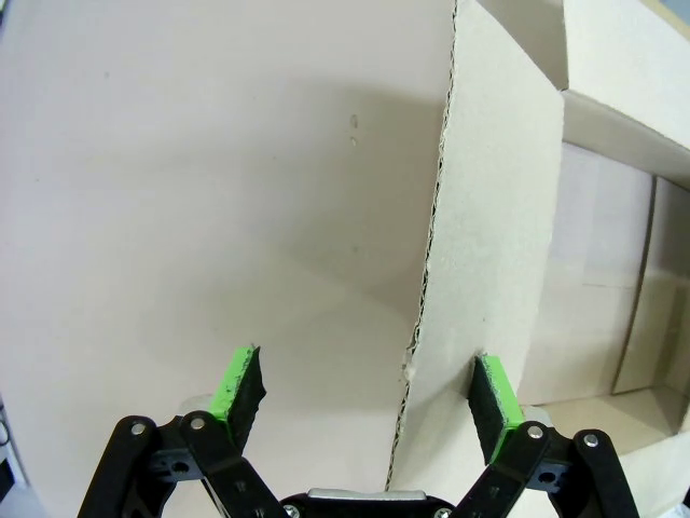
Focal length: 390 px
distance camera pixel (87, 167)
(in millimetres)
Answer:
242 mm
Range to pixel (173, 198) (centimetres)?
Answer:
25.8 cm
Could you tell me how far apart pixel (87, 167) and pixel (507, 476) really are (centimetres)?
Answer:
30.9 cm
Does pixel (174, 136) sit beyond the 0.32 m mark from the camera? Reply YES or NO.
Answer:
NO
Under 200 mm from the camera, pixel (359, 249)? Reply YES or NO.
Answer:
NO
